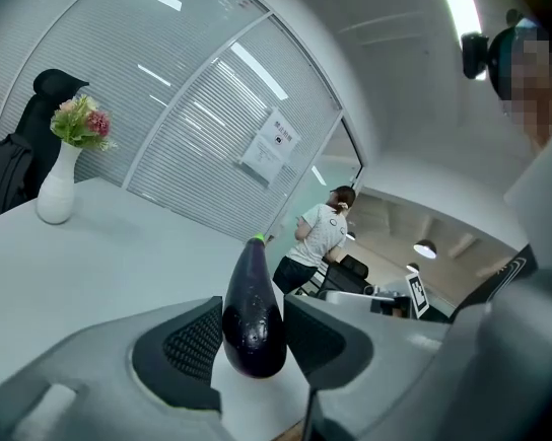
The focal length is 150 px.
Query: What's farther from the viewpoint: the spot at x=397, y=232 or the spot at x=363, y=274?
Result: The spot at x=397, y=232
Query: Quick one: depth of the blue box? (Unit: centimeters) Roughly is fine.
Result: Not visible
Query: What's the depth to the eggplant? (Unit: centimeters) Roughly is fine.
Result: ~10 cm
